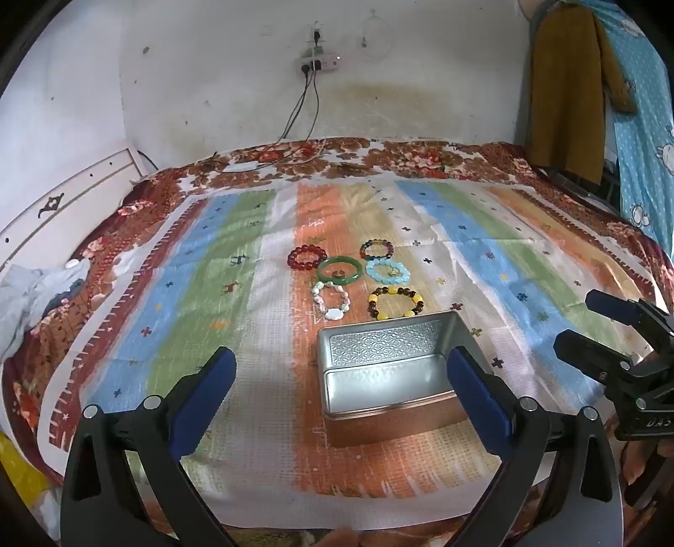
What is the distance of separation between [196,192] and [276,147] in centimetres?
42.3

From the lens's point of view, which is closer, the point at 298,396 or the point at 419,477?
the point at 419,477

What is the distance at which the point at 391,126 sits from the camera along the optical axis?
103.5 centimetres

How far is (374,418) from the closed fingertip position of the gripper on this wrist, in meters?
0.080

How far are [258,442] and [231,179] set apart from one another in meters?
0.903

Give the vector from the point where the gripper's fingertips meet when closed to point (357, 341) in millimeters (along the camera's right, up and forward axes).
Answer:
(16, -28, 116)

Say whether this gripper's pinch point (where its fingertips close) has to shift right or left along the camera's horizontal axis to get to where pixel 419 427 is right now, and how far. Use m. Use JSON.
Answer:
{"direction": "right", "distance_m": 0.069}

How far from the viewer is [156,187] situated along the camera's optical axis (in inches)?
32.03

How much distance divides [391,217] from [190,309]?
45.5cm

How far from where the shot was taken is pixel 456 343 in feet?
0.773

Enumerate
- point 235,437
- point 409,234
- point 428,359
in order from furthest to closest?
point 409,234
point 428,359
point 235,437

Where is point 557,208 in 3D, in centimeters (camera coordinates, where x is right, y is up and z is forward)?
(82.5, 26.7, 70.9)

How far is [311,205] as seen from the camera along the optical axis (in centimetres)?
63.7

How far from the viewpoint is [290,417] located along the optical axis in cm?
22.2

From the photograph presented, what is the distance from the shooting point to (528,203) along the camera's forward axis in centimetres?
72.6

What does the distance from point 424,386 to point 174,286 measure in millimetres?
420

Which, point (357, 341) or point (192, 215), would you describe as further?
point (192, 215)

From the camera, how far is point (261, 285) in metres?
0.390

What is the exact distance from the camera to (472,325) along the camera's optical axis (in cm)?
30.8

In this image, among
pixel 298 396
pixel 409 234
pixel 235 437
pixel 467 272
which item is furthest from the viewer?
pixel 409 234

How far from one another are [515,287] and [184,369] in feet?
1.685

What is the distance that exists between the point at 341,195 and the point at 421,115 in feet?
2.408

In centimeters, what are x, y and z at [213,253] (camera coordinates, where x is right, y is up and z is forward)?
(-25.5, 4.9, 47.1)

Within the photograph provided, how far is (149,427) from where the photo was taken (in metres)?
0.050

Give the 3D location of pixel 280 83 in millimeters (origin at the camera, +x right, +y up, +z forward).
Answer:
(-261, 830, 854)

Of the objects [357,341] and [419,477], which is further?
[357,341]

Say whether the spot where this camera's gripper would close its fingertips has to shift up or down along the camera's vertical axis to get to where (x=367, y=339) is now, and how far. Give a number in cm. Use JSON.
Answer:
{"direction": "down", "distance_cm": 2.6}
